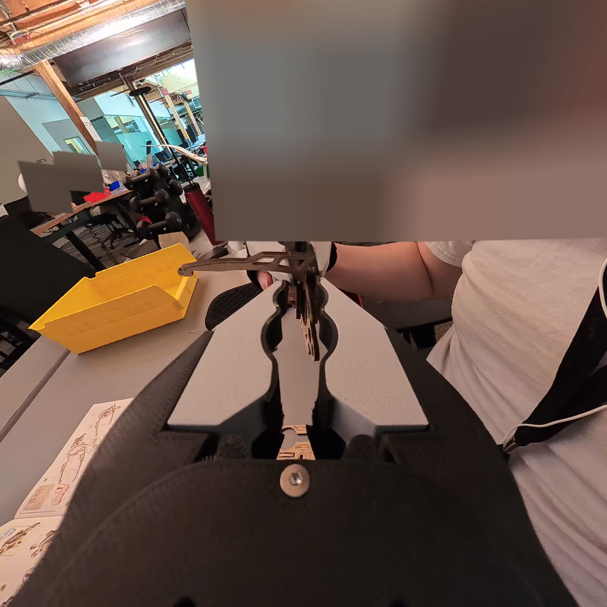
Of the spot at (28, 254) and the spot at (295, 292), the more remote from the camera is the spot at (28, 254).
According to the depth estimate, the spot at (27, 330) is 8 ft from the camera.
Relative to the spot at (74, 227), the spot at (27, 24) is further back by 5 ft.
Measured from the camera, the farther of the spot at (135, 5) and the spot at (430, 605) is the spot at (135, 5).
